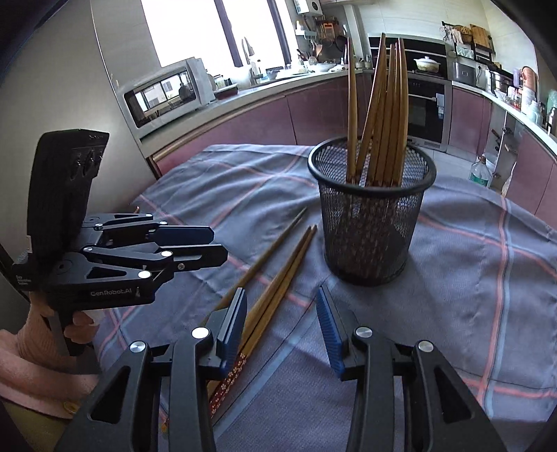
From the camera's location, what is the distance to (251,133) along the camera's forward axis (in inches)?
32.15

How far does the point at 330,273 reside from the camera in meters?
0.184

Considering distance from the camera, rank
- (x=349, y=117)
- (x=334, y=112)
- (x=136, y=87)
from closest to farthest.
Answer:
(x=349, y=117), (x=136, y=87), (x=334, y=112)

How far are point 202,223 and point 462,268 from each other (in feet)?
1.025

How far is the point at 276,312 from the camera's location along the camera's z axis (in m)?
0.171

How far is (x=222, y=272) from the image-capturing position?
0.214 metres

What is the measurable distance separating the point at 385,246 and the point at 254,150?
1.120ft

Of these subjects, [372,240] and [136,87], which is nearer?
[372,240]

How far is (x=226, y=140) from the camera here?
2.398 feet

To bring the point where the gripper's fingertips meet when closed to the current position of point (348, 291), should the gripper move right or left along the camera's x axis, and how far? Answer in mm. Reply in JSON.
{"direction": "right", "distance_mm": 56}

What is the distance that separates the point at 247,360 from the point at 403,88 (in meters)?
0.250

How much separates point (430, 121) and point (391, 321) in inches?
90.22

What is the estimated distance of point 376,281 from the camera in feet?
0.532

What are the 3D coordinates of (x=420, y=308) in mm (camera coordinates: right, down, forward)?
(112, 54, 138)

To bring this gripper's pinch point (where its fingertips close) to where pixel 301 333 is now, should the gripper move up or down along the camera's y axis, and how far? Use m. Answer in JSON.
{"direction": "down", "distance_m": 0.035}

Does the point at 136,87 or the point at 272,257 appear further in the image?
the point at 136,87

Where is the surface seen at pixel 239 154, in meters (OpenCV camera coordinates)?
(-0.081, -0.174, 0.404)

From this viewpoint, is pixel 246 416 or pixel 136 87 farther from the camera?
pixel 136 87

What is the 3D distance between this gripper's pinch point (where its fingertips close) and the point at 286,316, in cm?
4.5

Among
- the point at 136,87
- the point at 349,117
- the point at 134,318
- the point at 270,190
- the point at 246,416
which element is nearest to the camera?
the point at 246,416

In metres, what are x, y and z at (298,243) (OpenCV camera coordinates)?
(0.019, 0.002, 0.213)

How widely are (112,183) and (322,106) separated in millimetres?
1300

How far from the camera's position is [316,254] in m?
0.202

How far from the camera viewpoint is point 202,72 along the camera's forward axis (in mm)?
669

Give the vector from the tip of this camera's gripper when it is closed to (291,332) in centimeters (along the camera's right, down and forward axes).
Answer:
(0.8, 3.5, 2.7)

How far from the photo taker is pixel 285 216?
0.810 feet

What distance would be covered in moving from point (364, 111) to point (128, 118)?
6.989 feet
